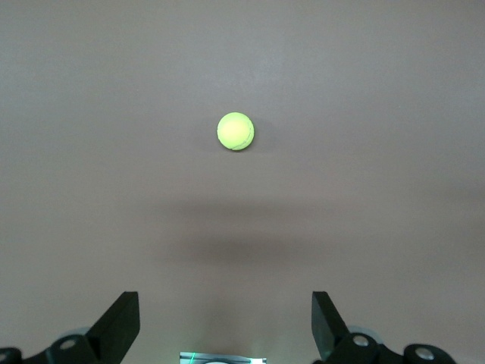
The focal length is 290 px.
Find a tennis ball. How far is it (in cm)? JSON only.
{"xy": [235, 128], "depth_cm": 50.9}
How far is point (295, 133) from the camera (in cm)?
55.8
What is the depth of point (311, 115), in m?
0.55
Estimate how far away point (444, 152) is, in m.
0.55
